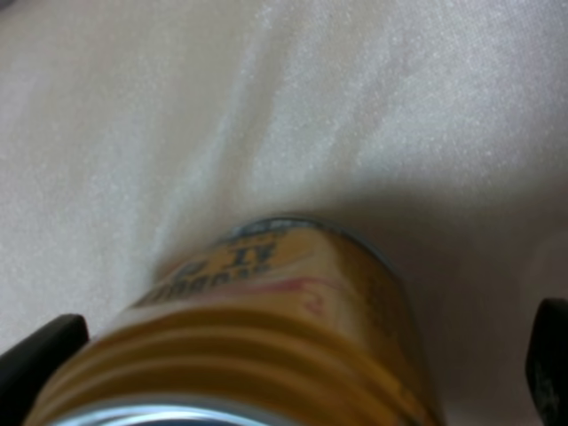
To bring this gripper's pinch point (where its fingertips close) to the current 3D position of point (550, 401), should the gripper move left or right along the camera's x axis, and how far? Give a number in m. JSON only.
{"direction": "right", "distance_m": 0.052}

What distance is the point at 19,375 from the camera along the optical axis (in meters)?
0.094

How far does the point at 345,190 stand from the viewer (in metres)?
0.127

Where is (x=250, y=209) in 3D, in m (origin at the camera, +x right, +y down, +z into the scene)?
(-0.009, -0.002, 0.133)

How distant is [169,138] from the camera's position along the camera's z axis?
0.440 ft

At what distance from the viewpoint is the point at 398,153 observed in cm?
12.4

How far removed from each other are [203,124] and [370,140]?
0.040m

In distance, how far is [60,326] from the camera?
112 mm

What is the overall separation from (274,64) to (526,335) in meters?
0.086

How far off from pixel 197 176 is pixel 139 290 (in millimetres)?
35

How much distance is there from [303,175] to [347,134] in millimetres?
14

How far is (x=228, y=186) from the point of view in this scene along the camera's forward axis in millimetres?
132

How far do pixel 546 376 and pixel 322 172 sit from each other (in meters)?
0.066

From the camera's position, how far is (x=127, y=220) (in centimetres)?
14.0

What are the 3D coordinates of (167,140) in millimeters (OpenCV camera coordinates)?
(-30, -19, 134)

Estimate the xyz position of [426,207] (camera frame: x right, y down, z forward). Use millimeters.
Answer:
(32, -2, 125)

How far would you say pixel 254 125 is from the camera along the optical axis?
0.129m

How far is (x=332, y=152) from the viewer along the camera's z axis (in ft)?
0.415

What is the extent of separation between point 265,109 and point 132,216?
0.045 m

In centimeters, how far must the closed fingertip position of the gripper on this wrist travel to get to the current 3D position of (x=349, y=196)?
3.7

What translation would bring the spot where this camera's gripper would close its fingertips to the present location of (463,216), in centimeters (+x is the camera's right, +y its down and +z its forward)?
(3.7, -3.0, 0.0)
